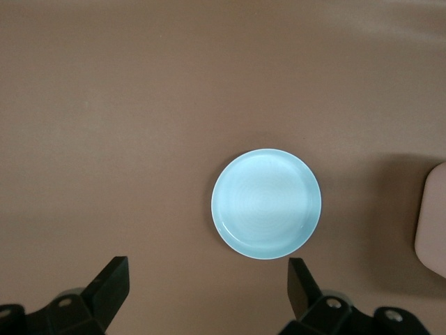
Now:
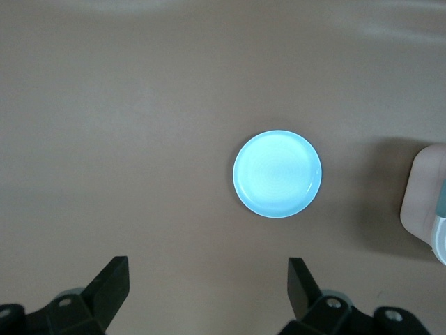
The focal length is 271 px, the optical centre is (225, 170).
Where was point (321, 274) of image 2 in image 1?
hidden
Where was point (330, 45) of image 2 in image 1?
[324, 45]
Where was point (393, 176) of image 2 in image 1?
[403, 200]
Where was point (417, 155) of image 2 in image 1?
[429, 175]
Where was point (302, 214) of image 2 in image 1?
[298, 251]
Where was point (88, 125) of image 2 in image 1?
[18, 147]
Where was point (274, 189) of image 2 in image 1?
[264, 222]
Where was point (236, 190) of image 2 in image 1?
[216, 225]
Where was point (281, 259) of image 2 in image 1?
[275, 309]
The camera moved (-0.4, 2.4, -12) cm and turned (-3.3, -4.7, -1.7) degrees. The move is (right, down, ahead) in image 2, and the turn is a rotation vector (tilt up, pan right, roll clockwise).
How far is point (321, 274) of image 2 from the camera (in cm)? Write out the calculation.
Match in image 1: hidden, so can't triangulate
Depth ~ 60.6 cm
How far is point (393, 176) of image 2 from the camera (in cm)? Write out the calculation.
Match in image 1: (403, 200)
Lens distortion: small
With the camera's turn undone = (403, 200) rotated by (3.3, 4.7, 1.7) degrees = (435, 191)
Parallax in x = 435 - 393 = 42 px
Pixels from centre = 435 - 225 = 210 px
Depth = (focal length * move right - pixels from centre * move ahead) / parallax = (271 * (-0.4) - 210 * (-12)) / 42 = (-108.4 - (-2520)) / 42 = 2411.6 / 42 = 57.4 cm
